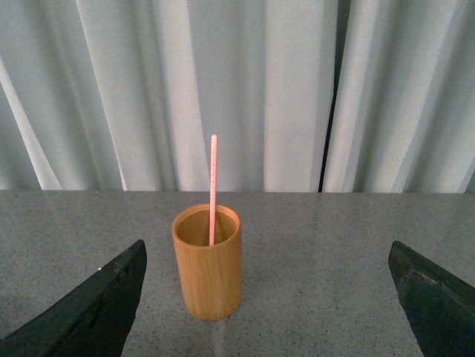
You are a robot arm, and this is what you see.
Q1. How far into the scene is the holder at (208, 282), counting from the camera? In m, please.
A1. Roughly 0.340 meters.

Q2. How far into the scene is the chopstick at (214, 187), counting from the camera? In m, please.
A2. Roughly 0.370 meters.

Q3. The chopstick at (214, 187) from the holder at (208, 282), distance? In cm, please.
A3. approx 11.4 centimeters

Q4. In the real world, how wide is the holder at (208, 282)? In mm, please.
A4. Something like 75 millimeters.

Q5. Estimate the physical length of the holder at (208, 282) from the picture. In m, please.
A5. I'd say 0.146 meters.

